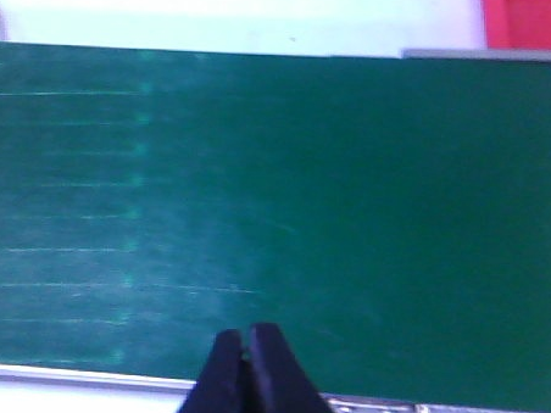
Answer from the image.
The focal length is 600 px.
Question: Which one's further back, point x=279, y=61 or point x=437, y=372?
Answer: Point x=279, y=61

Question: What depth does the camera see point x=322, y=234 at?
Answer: Approximately 0.247 meters

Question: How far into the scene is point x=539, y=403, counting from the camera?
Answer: Approximately 0.226 meters

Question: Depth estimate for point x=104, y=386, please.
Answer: Approximately 0.257 meters

